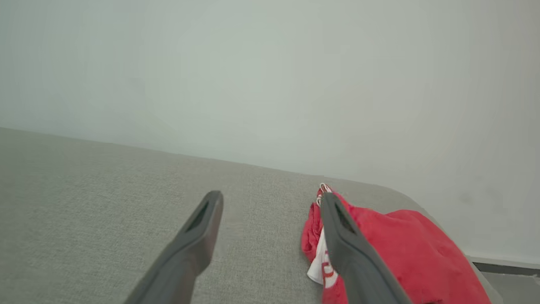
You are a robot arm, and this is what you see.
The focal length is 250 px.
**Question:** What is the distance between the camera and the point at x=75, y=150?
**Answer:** Approximately 409 millimeters

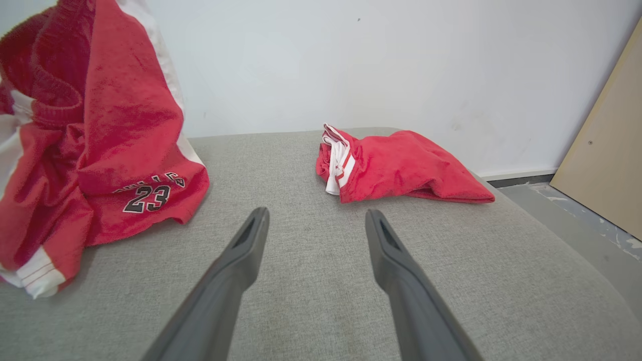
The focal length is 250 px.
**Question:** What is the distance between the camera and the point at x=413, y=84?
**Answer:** Approximately 684 millimeters

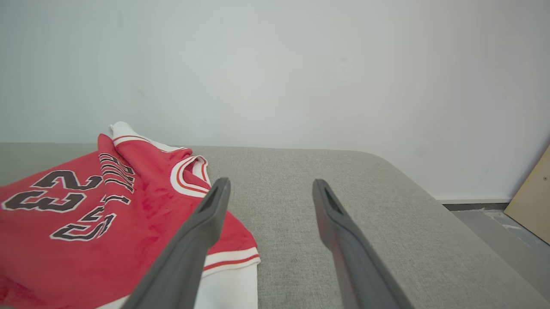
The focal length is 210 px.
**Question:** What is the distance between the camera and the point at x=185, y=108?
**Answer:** Approximately 602 millimeters

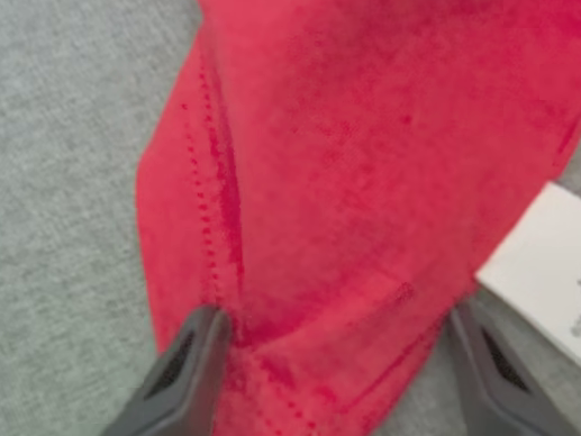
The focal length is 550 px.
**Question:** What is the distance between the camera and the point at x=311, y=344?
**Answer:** Approximately 94 millimeters

